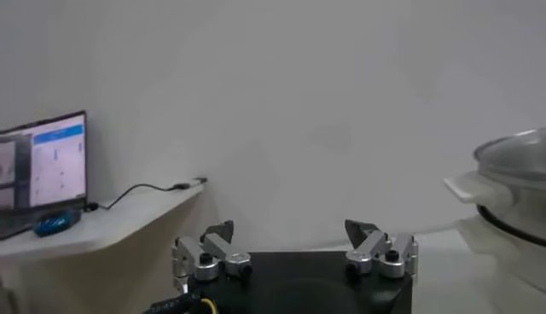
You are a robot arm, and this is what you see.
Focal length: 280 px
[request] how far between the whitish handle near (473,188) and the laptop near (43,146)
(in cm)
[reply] 93.0cm
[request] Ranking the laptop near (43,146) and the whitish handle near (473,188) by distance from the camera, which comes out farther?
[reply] The laptop
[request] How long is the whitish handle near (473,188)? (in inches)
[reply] 2.9in
